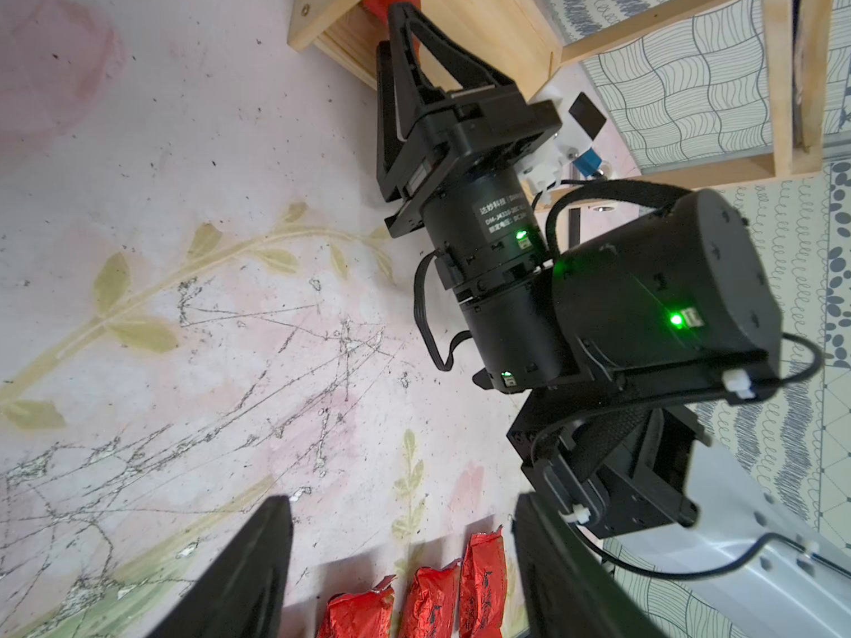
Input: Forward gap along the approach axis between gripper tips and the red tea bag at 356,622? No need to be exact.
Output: 0.07 m.
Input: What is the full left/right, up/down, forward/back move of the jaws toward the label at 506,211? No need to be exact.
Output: The fingertips need to go 0.05 m right, 0.04 m up and 0.12 m forward.
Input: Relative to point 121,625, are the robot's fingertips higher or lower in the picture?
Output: In the picture, the robot's fingertips appear higher than point 121,625.
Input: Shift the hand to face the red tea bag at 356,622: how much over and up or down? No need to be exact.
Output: It needs 0.03 m left and 0.21 m down.
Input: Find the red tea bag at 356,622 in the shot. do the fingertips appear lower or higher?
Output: In the shot, the fingertips appear higher than the red tea bag at 356,622.
